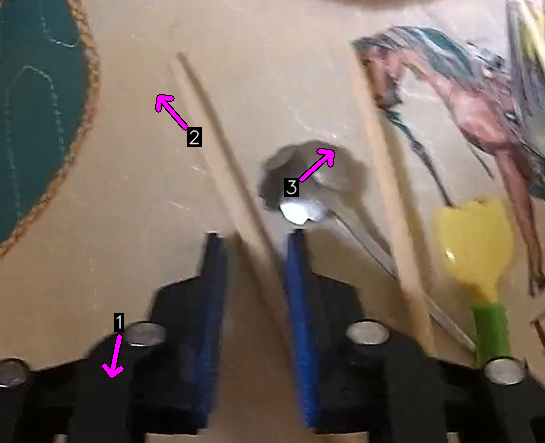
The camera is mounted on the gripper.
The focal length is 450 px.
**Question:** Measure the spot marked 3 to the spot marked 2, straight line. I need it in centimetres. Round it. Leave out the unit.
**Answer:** 6

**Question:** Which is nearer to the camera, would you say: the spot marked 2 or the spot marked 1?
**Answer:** spot marked 1

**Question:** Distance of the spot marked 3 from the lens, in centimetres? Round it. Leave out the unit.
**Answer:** 14

